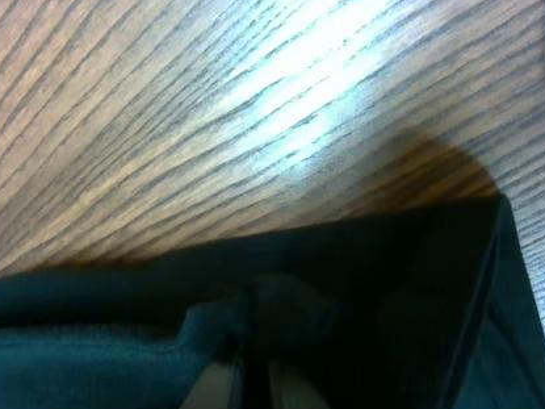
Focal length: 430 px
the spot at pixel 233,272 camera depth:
191 millimeters
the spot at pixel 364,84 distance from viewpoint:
158 millimeters
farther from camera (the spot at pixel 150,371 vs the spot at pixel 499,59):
The spot at pixel 150,371
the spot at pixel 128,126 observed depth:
185 millimeters
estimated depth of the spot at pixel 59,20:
177 millimeters
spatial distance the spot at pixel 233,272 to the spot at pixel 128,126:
80 millimeters
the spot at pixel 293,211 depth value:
179 millimeters
